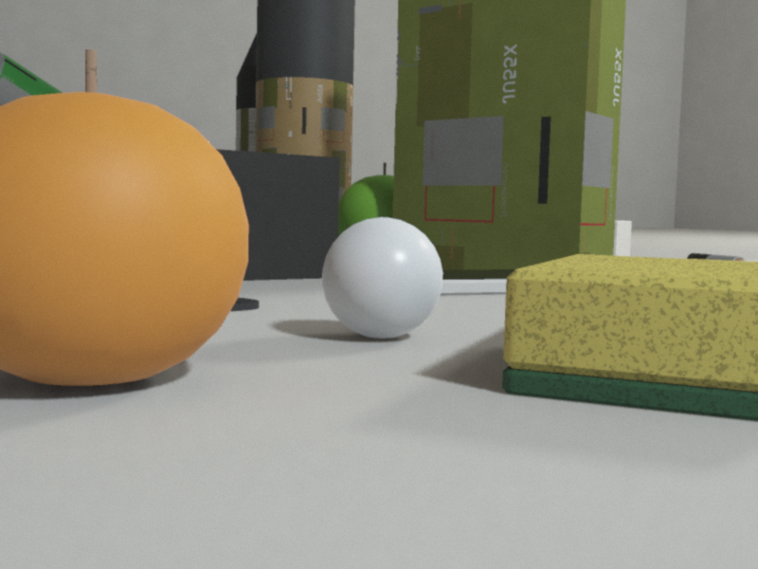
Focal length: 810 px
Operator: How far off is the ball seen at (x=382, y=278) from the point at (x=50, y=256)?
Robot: 0.113 metres
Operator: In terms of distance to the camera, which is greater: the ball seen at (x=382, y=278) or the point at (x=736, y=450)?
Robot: the ball seen at (x=382, y=278)
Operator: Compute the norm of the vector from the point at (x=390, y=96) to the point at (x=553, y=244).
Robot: 3.189 metres
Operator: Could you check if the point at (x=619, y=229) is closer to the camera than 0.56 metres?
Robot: nope
